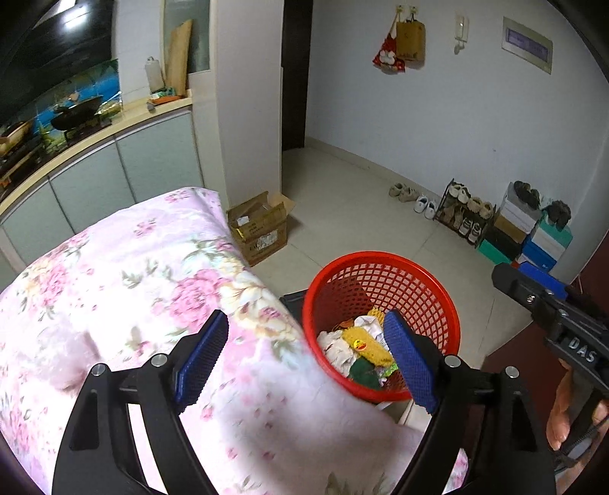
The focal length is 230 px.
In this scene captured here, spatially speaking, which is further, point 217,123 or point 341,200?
point 341,200

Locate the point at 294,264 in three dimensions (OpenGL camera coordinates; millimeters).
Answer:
(-49, -57, -1180)

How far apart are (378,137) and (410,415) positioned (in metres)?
1.985

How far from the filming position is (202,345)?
0.079 m

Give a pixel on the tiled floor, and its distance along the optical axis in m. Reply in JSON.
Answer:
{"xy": [361, 213], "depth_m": 1.513}

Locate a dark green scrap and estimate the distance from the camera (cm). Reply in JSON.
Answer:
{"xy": [363, 371], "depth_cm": 27.8}

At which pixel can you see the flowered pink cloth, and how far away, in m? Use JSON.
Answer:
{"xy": [144, 289], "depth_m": 0.239}

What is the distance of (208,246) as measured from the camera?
0.294 meters

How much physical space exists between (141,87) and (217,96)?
2.736 ft

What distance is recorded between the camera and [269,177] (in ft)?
3.699

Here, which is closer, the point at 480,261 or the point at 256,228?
the point at 256,228

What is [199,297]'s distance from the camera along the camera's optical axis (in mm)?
239

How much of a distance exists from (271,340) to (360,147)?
209.4 centimetres

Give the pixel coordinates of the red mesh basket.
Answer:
(381,262)

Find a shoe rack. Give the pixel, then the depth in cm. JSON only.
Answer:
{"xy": [466, 213], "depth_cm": 132.8}

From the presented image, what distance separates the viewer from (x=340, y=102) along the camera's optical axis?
1781 millimetres

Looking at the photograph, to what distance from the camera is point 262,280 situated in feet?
3.613

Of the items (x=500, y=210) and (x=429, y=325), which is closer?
(x=429, y=325)

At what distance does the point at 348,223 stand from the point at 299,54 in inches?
64.90

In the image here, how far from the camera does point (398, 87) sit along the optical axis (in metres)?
1.359

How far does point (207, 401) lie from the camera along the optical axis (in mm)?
166

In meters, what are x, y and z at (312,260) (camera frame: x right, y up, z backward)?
(0.046, -0.039, -1.205)

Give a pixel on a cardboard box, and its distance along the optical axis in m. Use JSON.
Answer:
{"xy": [263, 228], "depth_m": 1.067}
